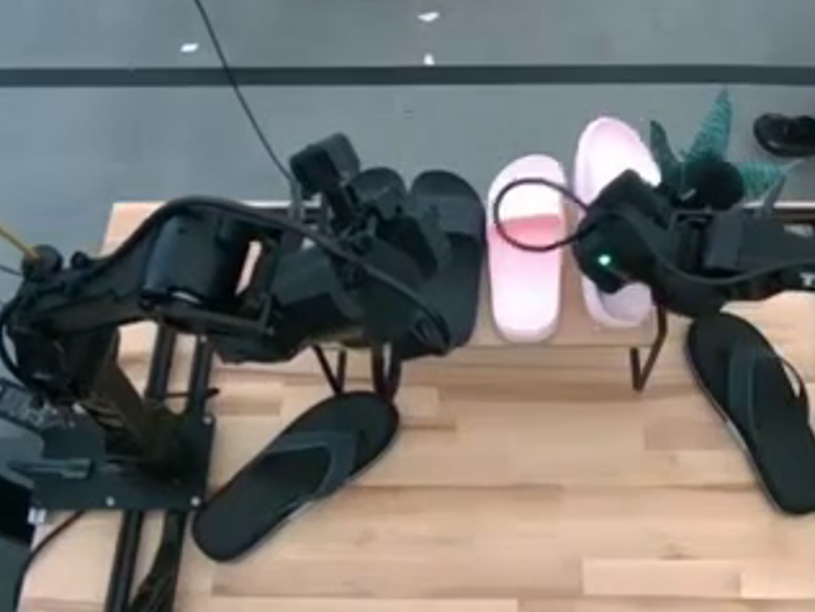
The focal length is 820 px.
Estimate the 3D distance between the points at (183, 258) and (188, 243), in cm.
1.1
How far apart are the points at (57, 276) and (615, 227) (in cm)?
44.4
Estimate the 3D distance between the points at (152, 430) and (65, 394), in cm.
23.7
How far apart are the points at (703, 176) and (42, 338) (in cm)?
60.2
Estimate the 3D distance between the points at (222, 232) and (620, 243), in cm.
35.9
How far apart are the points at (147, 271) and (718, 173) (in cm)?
55.2
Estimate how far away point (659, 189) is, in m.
0.864
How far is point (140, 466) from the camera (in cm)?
90.7
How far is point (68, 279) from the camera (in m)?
0.571
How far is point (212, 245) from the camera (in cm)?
50.0
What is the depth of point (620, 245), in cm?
73.7
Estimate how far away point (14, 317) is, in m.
0.593
